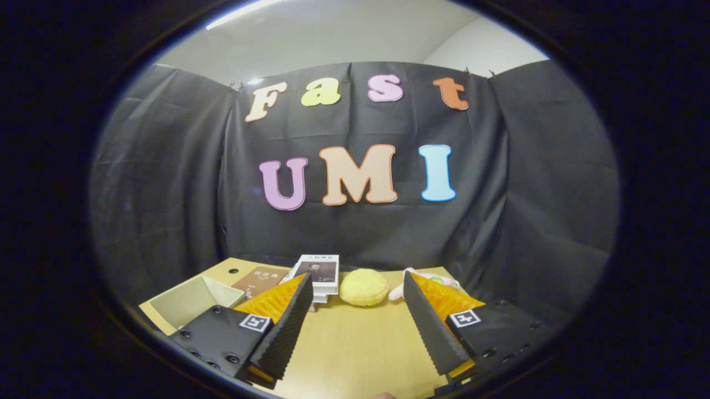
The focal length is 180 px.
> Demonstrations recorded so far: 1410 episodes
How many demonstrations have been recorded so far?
So far, 1410 episodes have been recorded.
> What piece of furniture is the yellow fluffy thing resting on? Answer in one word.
table
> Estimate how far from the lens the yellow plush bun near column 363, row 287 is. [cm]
50.7 centimetres.
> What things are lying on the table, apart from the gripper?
open box, books, yellow plush, pinkish-white toy
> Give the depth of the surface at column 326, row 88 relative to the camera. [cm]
81.5 centimetres.
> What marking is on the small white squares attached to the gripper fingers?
black-and-white square code pattern
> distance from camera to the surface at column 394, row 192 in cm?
84.5 centimetres.
